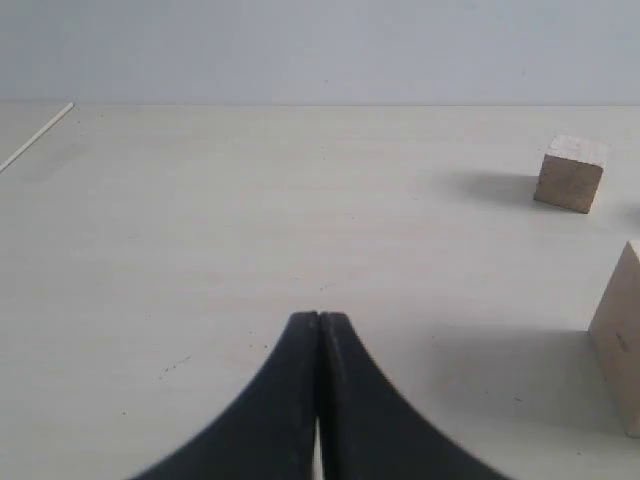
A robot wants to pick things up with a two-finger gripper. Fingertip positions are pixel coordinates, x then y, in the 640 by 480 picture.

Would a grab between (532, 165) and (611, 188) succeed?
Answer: Yes

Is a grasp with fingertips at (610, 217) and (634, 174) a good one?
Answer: No

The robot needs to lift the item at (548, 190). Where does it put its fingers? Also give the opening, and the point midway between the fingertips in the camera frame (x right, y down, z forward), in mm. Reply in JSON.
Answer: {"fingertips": [[530, 168], [611, 187]], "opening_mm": 70, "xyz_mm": [238, -38, 470]}

